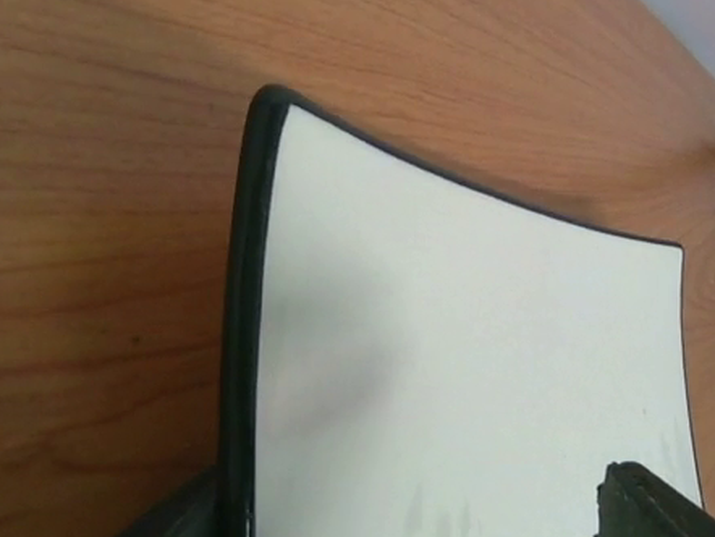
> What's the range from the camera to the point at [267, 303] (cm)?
Depth: 10.6 centimeters.
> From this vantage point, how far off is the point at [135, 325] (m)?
That's 0.096 meters.
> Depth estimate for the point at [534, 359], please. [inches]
It's about 6.8 inches away.
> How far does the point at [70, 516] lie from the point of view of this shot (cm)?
It's about 8.4 centimeters away.
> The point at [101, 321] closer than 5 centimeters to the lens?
no
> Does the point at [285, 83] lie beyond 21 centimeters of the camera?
no
